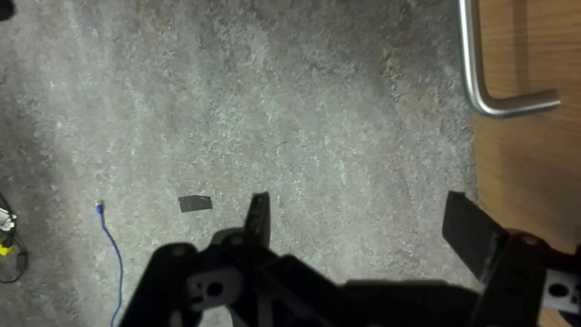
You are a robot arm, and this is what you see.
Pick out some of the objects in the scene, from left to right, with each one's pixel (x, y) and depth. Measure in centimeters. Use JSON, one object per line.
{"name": "black cable", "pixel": [12, 237], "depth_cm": 109.3}
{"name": "black tape piece", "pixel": [189, 203], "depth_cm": 100.8}

